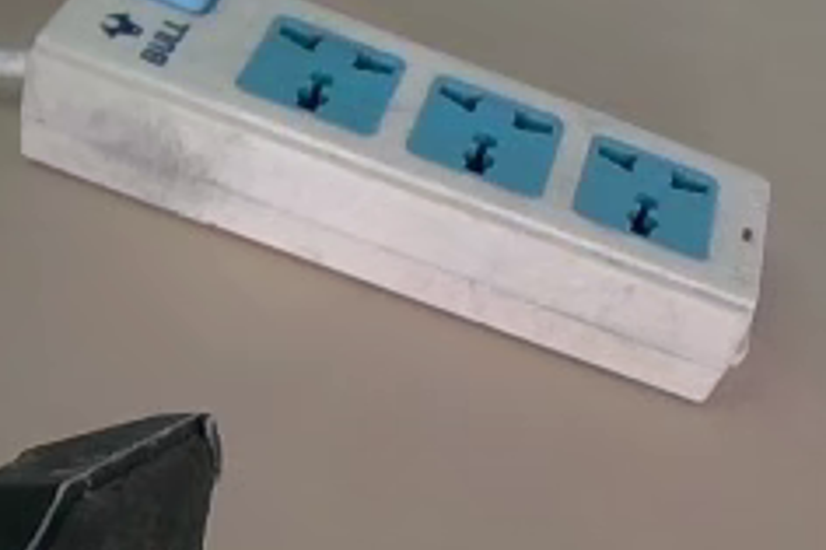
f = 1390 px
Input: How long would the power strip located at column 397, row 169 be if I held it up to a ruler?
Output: around 0.175 metres
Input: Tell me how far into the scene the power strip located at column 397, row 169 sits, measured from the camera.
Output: around 0.315 metres
